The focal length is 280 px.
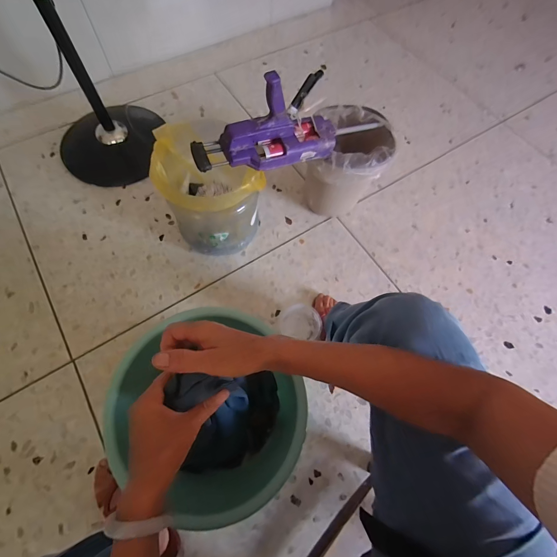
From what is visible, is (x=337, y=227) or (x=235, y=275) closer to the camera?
(x=235, y=275)

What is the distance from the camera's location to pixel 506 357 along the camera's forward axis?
0.834 metres

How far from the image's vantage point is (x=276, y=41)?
4.473 ft

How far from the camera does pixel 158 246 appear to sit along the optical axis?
0.887m

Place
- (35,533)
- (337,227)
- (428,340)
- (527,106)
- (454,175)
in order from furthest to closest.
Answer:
(527,106)
(454,175)
(337,227)
(35,533)
(428,340)

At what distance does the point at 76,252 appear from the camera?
0.852m

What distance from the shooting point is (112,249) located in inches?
34.03

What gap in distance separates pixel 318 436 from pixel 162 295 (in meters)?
0.575

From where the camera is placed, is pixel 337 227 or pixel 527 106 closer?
pixel 337 227

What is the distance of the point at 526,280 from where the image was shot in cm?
93.7

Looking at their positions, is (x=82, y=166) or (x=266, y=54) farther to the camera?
(x=266, y=54)

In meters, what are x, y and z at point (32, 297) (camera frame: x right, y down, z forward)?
(-0.714, 0.057, 0.789)

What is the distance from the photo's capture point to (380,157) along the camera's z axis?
2.489ft

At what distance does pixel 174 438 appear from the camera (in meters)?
0.291

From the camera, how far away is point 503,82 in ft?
4.414

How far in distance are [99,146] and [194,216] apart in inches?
23.36

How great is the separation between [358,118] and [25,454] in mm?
1232

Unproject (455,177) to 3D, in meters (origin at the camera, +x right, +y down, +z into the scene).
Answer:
(0.658, -0.377, 1.097)

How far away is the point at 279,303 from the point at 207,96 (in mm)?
969

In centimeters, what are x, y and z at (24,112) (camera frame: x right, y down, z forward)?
(-95.3, -61.9, 102.8)

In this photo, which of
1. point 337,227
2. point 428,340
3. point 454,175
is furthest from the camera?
point 454,175

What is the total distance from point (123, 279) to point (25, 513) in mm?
584

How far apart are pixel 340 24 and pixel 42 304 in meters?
1.843
